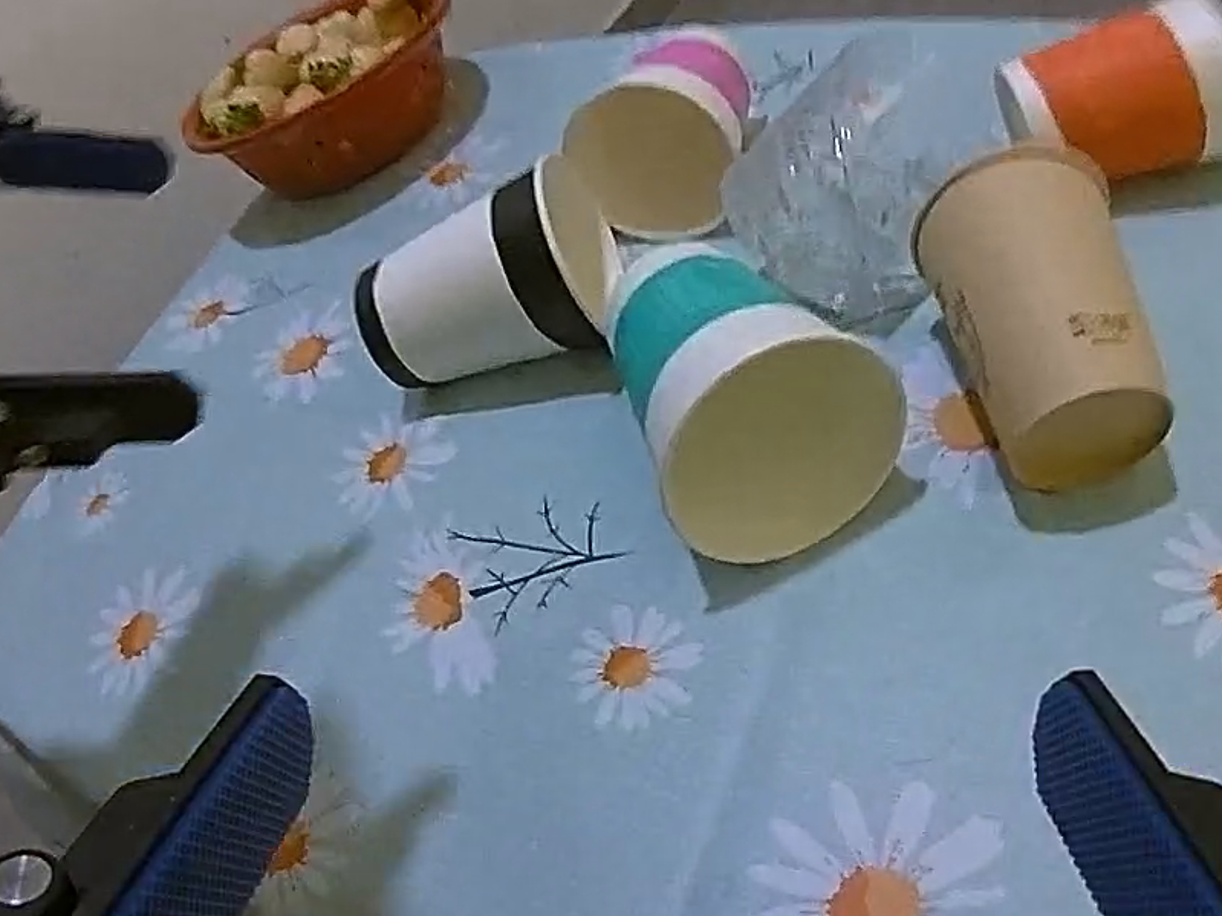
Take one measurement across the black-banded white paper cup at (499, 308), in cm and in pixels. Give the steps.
True size ≈ 6.1 cm
Endpoints: (446, 217), (529, 358)
Size in pixels = √((529 - 446)² + (358 - 217)²) = 164 px
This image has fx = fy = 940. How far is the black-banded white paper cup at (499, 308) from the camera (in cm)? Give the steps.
Distance from the camera = focal length × true size / size in pixels = 940 × 6.1 / 164 = 35.0 cm
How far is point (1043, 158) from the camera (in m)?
0.265
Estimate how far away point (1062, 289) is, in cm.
24.1
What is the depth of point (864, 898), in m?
0.208
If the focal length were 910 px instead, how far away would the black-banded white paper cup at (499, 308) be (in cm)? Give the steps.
Distance from the camera = focal length × true size / size in pixels = 910 × 6.1 / 164 = 33.8 cm
